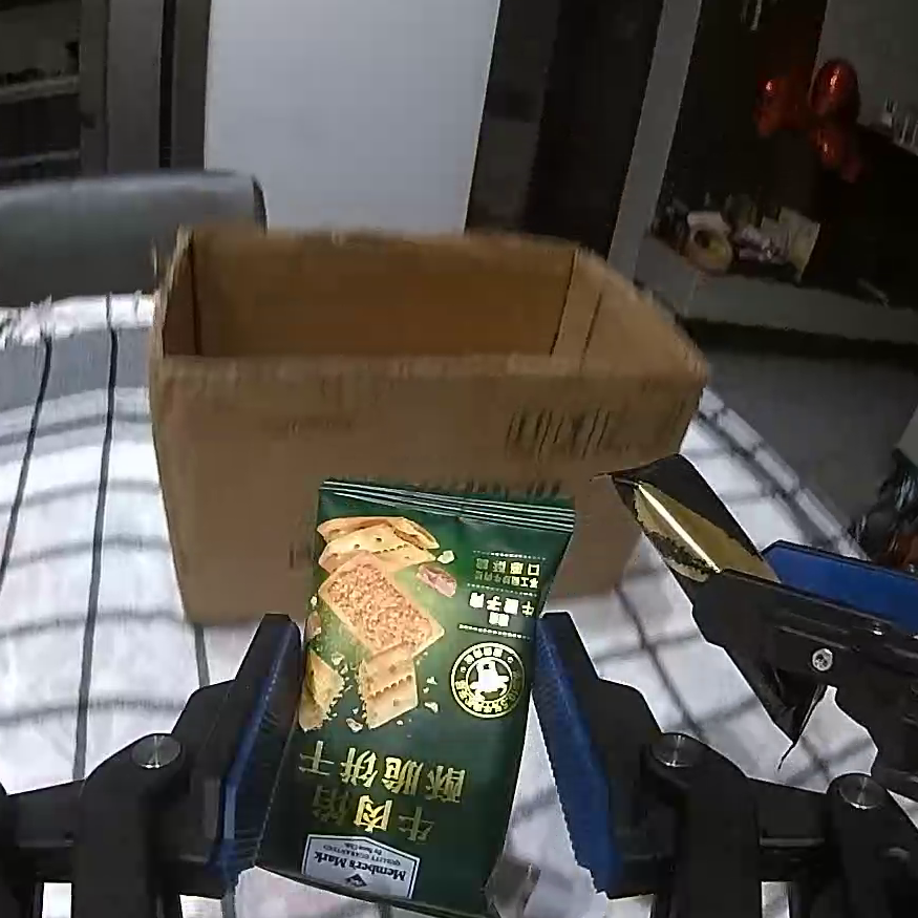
I'm curious how wide the green cracker packet is.
Answer:
roughly 0.041 meters
Quick one: depth of the green cracker packet?
Answer:
0.104 meters from the camera.
